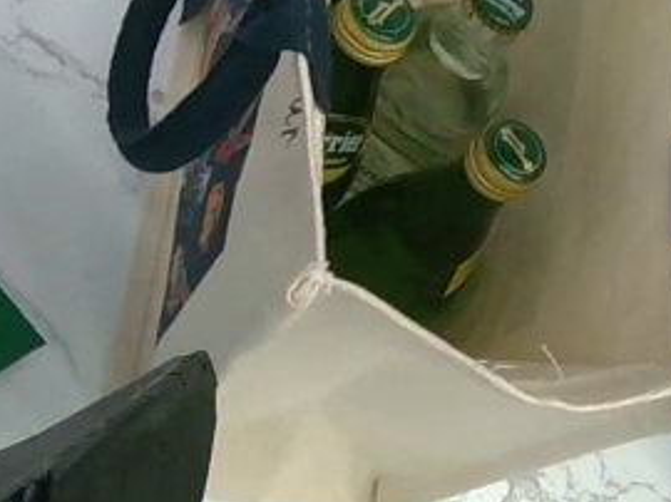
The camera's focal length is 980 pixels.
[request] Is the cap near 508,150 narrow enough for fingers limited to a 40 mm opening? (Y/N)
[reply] Y
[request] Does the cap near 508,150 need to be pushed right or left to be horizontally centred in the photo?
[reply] left
